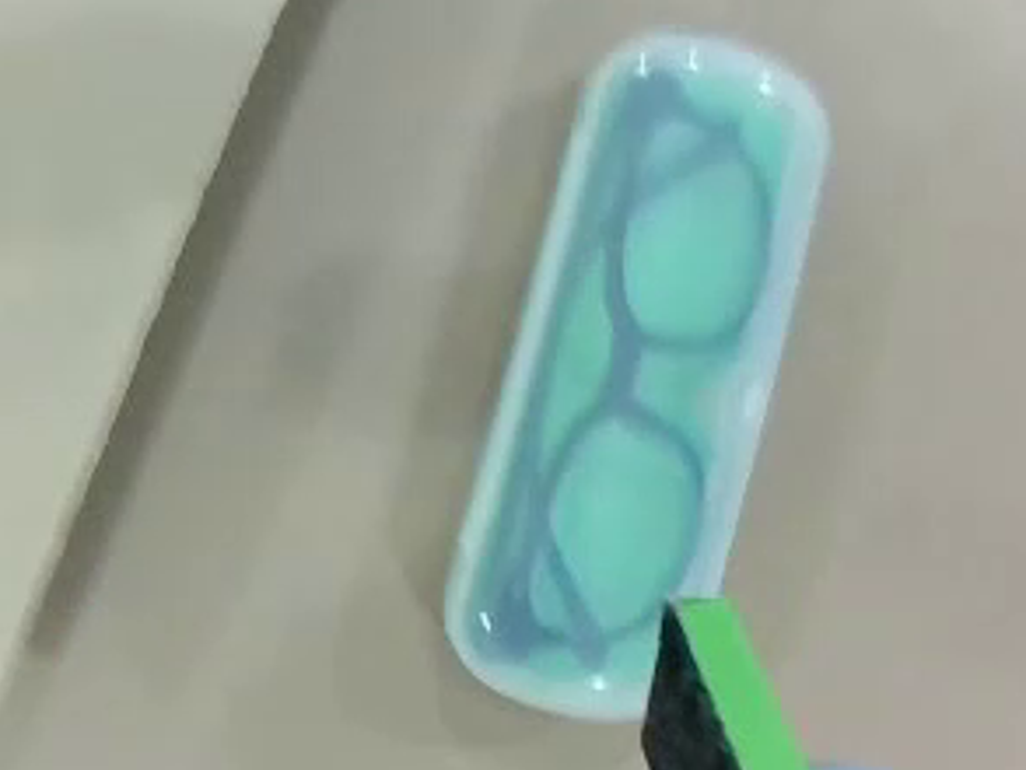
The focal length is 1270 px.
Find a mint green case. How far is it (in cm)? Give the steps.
Pixel: (604, 512)
Edges: (548, 709), (733, 42)
Apparent size = sqrt((733 - 548)^2 + (709 - 42)^2) = 692 px
Real size ≈ 16.5 cm
Depth = focal length * real size / apparent size = 1270 * 16.5 / 692 = 30.3 cm
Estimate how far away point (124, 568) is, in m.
0.283
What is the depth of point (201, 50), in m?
0.252
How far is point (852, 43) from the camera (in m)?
0.314
